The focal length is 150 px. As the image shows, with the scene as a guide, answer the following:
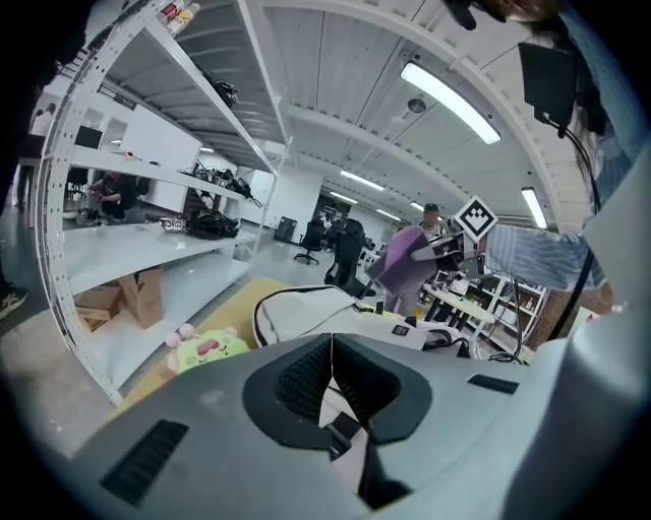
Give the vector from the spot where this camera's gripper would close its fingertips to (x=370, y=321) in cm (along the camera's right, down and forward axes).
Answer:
(8.7, 8.5, 21.7)

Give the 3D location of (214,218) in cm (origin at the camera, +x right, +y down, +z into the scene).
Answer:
(-94.9, -34.2, 108.6)

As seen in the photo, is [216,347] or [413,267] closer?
[216,347]

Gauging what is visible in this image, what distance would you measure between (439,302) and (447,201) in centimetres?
327.3

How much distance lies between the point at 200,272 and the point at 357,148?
140.40 inches

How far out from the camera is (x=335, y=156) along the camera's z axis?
360.5 cm

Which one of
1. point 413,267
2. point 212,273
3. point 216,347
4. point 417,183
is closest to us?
point 216,347

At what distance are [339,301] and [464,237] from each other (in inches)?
12.27

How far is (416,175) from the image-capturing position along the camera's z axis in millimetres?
2974

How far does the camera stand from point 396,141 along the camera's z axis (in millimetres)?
2227

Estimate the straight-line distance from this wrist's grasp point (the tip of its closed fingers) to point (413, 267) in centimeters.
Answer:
29.4

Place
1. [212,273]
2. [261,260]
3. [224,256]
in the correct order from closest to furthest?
[212,273], [224,256], [261,260]

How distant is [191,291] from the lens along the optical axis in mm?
1021

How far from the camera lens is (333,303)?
1.200 ft

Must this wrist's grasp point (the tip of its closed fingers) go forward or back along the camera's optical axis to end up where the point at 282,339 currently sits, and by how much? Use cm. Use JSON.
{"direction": "forward", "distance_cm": 12.8}

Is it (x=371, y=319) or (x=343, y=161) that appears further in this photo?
(x=343, y=161)

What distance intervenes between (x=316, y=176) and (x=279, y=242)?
261.6cm

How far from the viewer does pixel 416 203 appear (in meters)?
4.095

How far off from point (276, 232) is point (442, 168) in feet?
16.471

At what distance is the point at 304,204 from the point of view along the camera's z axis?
5119mm

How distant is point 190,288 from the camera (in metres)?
1.047

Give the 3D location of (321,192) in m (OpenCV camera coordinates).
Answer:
(-0.228, -2.305, 4.998)

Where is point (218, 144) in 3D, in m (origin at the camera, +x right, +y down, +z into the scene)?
(-1.009, -1.057, 1.032)

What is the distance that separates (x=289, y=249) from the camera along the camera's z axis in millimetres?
4455

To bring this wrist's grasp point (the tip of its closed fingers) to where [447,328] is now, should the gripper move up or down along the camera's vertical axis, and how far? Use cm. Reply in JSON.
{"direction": "down", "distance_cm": 10.9}

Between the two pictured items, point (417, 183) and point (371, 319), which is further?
point (417, 183)

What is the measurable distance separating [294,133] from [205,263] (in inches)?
131.98
